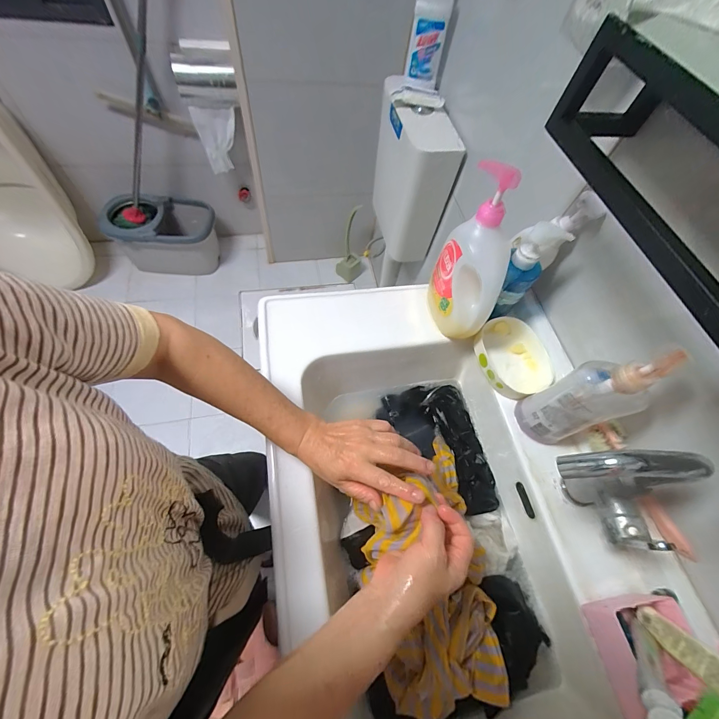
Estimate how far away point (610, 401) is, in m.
0.390
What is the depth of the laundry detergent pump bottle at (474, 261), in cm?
48.3
